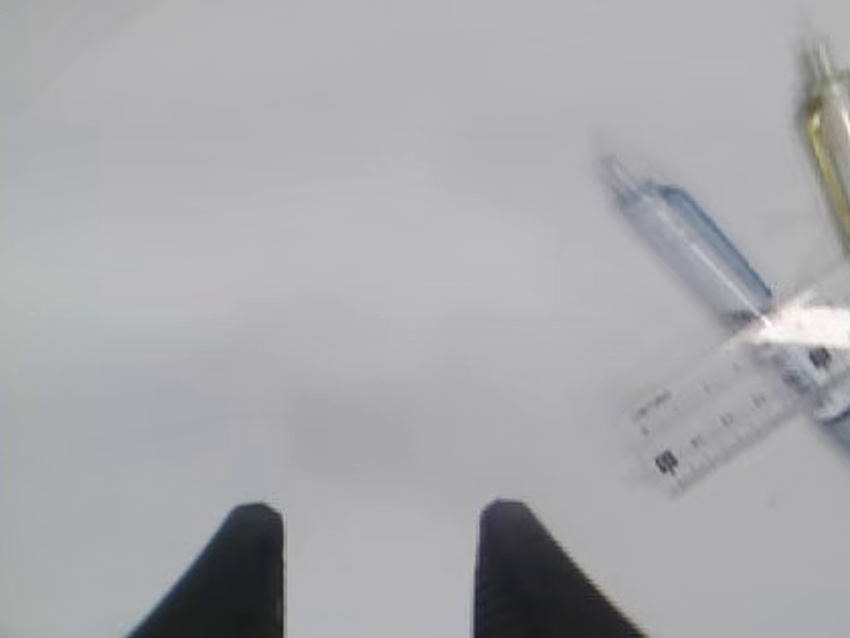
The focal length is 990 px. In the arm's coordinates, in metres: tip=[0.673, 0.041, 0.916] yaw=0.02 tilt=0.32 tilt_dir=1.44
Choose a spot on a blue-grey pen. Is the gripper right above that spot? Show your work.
Blue-grey pen: pixel (664, 213)
Spot straight below the gripper: (346, 401)
Gap right in the image: about 0.085 m
Gap up in the image: about 0.051 m
Image right, in the arm's axes = (cos(yaw), sin(yaw)) = (cos(0.02), sin(0.02)) = (1.000, 0.020)
Image up, in the arm's axes = (-sin(yaw), cos(yaw)) = (-0.020, 1.000)
Move = gap right * image right + gap up * image up = 0.085 * (1.000, 0.020) + 0.051 * (-0.020, 1.000) = (0.084, 0.053) m
Target = tip + move = (0.673, 0.041) + (0.084, 0.053) = (0.757, 0.094) m
Length of the move = sqrt(0.084^2 + 0.053^2) = 0.099 m
Lined up (within 0.02 m)? 0.099 >= 0.02, so no
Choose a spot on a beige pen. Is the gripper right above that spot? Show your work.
Beige pen: pixel (838, 132)
Spot straight below the gripper: (346, 401)
Gap right in the image: about 0.131 m
Gap up in the image: about 0.072 m
Image right, in the arm's axes = (cos(yaw), sin(yaw)) = (cos(0.02), sin(0.02)) = (1.000, 0.020)
Image up, in the arm's axes = (-sin(yaw), cos(yaw)) = (-0.020, 1.000)
Move = gap right * image right + gap up * image up = 0.131 * (1.000, 0.020) + 0.072 * (-0.020, 1.000) = (0.130, 0.075) m
Target = tip + move = (0.673, 0.041) + (0.130, 0.075) = (0.803, 0.116) m
Length of the move = sqrt(0.130^2 + 0.075^2) = 0.150 m
Lined up (within 0.02 m)? 0.150 >= 0.02, so no
